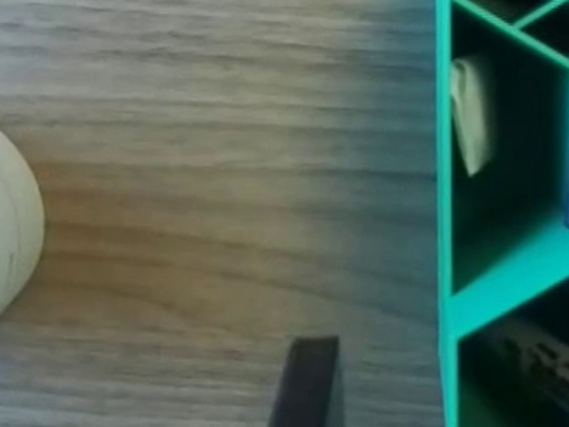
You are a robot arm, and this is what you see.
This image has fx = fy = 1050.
1. What's the distance from my viewpoint to the spot at x=333, y=390? Measure in inches.
approx. 5.5 inches
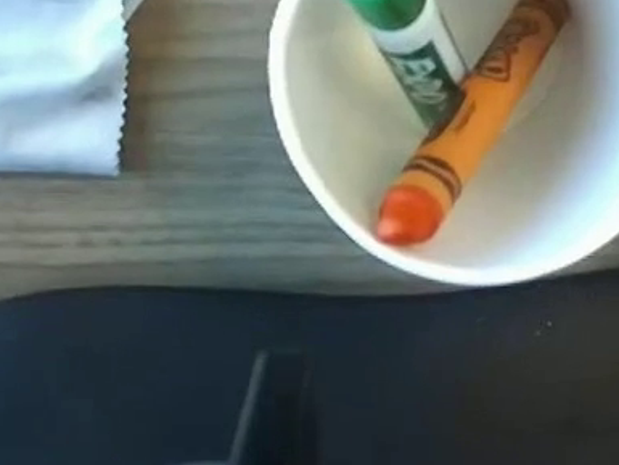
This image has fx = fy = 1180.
2. What's the distance from my viewpoint to the green-capped marker near x=396, y=4? Measure in inches.
approx. 9.5 inches
